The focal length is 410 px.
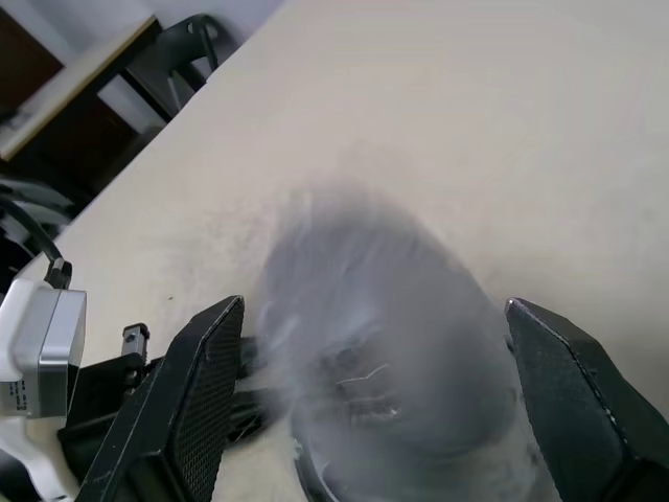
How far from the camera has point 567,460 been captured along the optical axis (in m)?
0.075

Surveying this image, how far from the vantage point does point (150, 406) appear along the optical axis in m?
0.068

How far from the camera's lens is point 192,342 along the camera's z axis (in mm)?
80

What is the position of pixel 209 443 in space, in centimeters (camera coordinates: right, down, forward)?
(-2.2, 3.6, 7.6)

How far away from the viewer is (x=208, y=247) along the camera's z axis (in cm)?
31.9

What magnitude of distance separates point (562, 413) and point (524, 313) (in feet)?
0.081

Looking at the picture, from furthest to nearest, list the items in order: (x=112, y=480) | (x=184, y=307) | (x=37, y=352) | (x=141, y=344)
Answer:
(x=184, y=307)
(x=141, y=344)
(x=37, y=352)
(x=112, y=480)

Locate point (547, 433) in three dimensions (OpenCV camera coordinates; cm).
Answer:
(4.4, 3.7, 8.2)

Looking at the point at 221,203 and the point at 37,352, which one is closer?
the point at 37,352

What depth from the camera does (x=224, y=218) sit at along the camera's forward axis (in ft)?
1.085

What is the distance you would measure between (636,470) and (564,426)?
0.016 m

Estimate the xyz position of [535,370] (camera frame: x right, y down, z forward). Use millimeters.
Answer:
(45, 26, 89)

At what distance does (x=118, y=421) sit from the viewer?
6.6 centimetres

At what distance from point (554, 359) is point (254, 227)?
0.797 feet

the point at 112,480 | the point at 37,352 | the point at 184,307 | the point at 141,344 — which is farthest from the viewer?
the point at 184,307

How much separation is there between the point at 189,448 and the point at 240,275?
21.2cm

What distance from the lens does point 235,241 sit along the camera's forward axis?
30.3 cm

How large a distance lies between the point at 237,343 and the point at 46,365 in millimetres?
78

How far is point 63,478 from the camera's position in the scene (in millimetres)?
146

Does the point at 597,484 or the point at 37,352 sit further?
the point at 37,352

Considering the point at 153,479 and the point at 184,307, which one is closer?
the point at 153,479

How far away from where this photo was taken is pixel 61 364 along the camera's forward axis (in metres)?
0.134

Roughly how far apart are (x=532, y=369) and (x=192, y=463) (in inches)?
2.82
